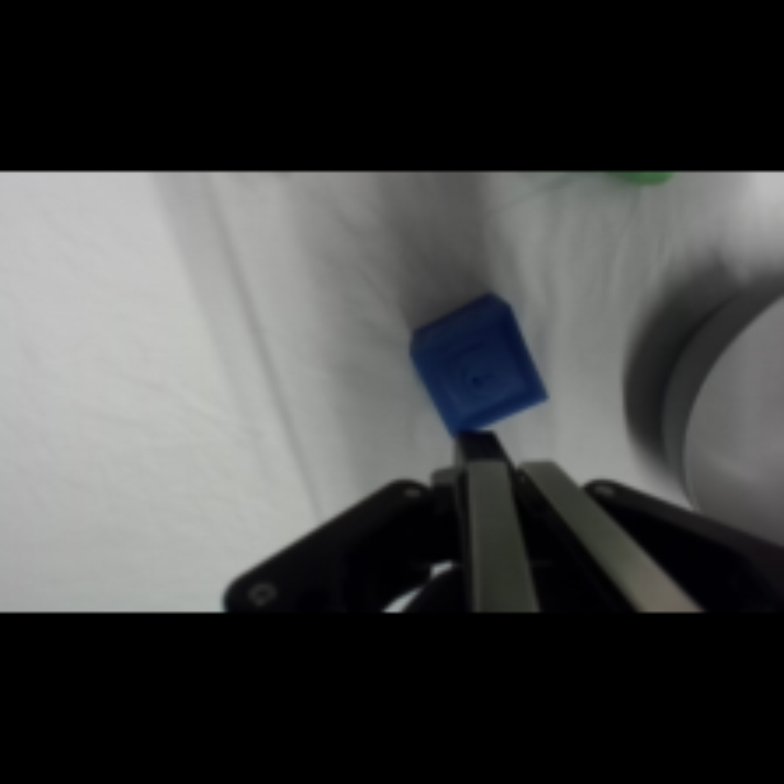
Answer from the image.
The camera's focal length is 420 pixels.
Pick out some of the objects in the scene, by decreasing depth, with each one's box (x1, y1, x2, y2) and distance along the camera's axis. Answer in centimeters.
white round container: [665, 287, 784, 546]; 26.4 cm
blue cube: [410, 294, 546, 434]; 21.9 cm

